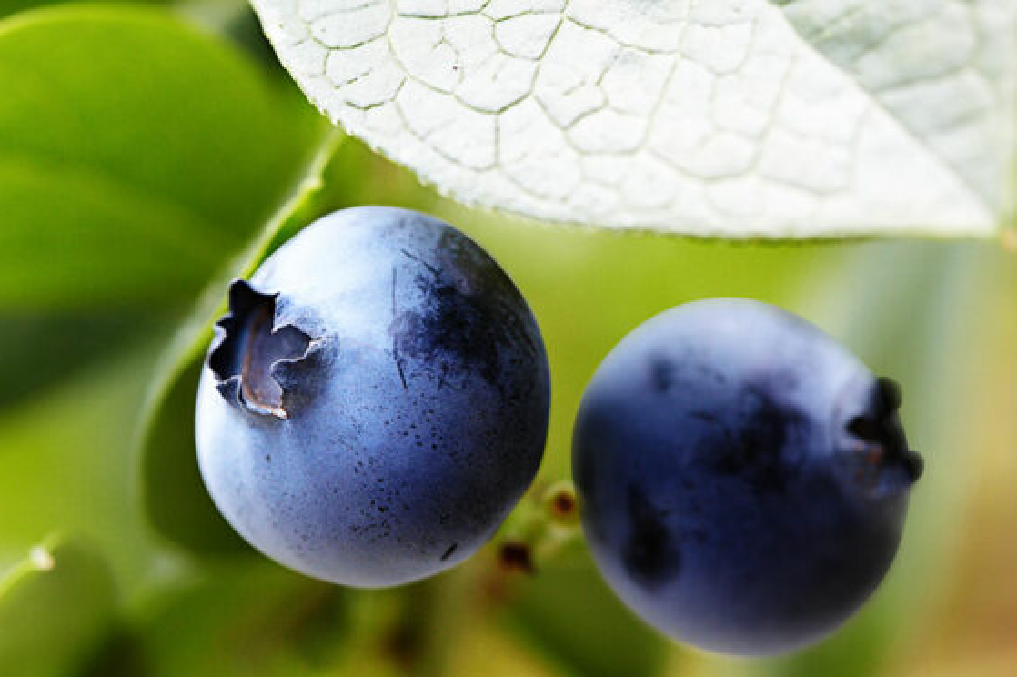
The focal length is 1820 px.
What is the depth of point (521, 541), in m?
0.089
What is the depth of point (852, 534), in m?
0.075
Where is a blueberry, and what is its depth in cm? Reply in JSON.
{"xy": [373, 401], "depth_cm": 6.9}
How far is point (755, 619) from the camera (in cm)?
7.7
